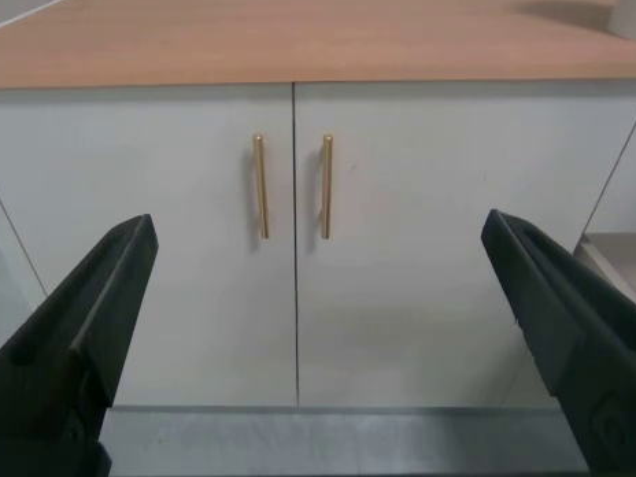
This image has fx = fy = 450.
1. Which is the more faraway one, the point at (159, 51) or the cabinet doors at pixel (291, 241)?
cabinet doors at pixel (291, 241)
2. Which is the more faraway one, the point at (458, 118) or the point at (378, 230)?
point at (378, 230)
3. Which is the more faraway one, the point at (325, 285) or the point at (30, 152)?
point at (325, 285)
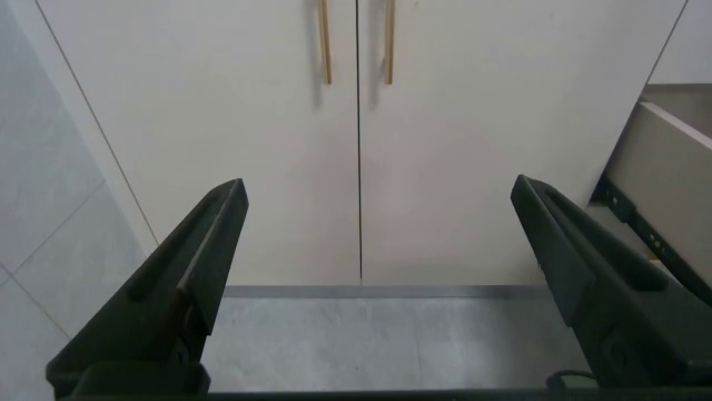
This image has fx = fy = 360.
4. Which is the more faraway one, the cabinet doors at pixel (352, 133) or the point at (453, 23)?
cabinet doors at pixel (352, 133)
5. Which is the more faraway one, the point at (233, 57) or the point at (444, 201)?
point at (444, 201)
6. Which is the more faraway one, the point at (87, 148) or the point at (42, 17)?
point at (87, 148)
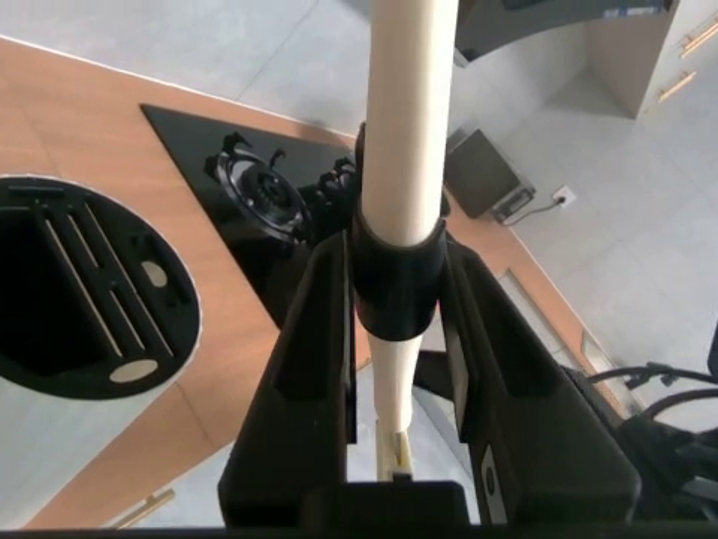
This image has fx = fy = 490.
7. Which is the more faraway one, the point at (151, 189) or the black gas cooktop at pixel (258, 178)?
black gas cooktop at pixel (258, 178)
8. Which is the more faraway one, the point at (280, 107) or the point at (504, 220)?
point at (504, 220)
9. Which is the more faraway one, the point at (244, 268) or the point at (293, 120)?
point at (293, 120)
